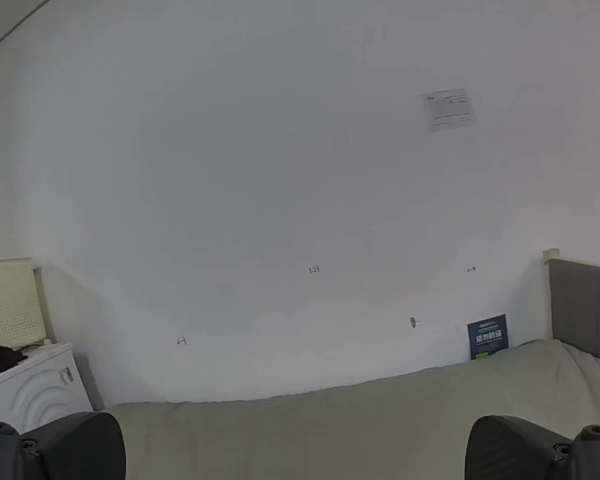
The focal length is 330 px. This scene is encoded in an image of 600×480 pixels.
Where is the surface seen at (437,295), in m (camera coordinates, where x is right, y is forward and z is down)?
(0.533, 1.192, 0.210)

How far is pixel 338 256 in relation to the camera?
4.077 feet

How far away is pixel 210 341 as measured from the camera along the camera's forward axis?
51.66 inches

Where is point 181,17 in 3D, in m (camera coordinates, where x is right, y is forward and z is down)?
(-0.565, 1.314, -1.104)

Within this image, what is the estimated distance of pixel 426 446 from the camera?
0.68 meters

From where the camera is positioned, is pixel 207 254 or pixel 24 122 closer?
pixel 207 254

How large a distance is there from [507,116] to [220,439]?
5.335ft

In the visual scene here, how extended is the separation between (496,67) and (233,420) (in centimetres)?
176.3

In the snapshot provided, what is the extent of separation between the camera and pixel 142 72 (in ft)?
4.41

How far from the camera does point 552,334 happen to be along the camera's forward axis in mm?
1031

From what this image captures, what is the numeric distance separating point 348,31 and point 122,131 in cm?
110.8

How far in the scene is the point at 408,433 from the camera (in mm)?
759

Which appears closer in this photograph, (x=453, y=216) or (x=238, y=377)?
(x=453, y=216)

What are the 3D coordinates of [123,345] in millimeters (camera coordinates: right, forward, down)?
(-857, 1386, 499)

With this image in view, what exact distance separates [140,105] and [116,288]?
868 mm

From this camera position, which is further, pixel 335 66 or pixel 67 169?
pixel 67 169

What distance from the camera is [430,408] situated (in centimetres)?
85.3

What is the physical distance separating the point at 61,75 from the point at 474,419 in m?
2.45

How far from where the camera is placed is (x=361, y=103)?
4.005 feet

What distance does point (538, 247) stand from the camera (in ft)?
3.67

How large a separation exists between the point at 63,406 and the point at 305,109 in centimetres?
168.8
